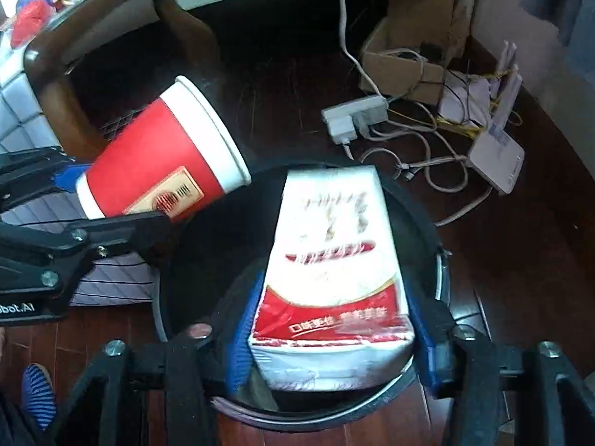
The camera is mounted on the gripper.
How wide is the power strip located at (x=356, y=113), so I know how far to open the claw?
82 mm
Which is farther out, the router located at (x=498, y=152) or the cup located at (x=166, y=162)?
the router
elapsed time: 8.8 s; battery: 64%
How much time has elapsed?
The elapsed time is 8.8 s.
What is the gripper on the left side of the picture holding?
It is holding a red and white paper cup.
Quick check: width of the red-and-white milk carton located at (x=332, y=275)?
48 mm
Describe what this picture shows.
Robot grippers hold a red and white paper cup and a red and white carton near a dark round bin on a wooden floor, with cables and a power strip behind.
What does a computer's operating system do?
It manages the computer's hardware and lets other programs run.
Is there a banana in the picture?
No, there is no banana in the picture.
